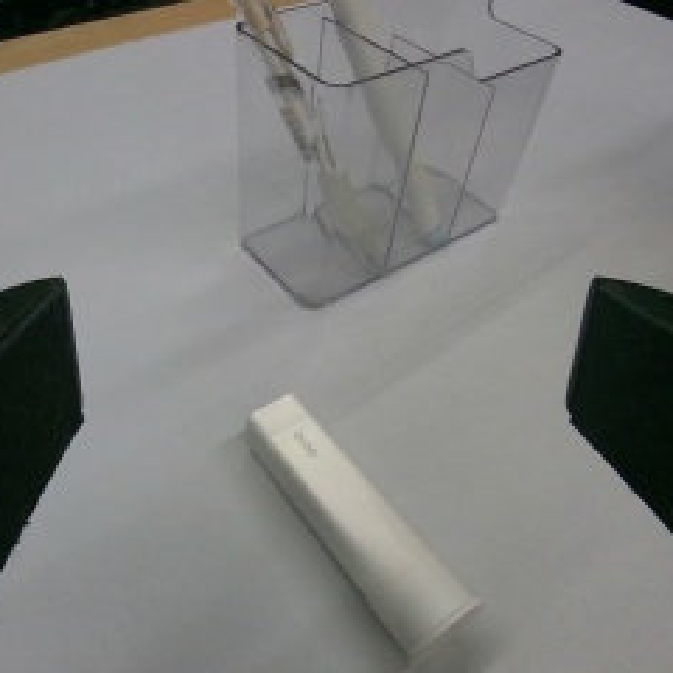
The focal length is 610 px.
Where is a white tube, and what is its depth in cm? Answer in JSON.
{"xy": [422, 601], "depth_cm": 16.5}
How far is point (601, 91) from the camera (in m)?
0.419
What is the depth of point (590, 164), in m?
0.356
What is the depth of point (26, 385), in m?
0.081
